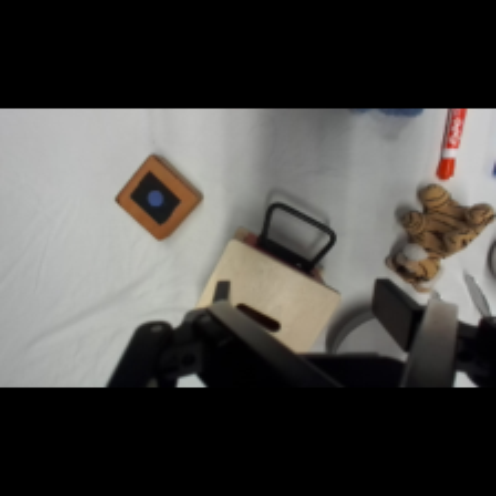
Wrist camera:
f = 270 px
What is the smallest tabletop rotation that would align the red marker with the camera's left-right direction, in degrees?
88 degrees
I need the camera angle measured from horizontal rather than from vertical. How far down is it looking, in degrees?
77 degrees
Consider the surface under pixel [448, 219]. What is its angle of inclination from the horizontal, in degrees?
47 degrees
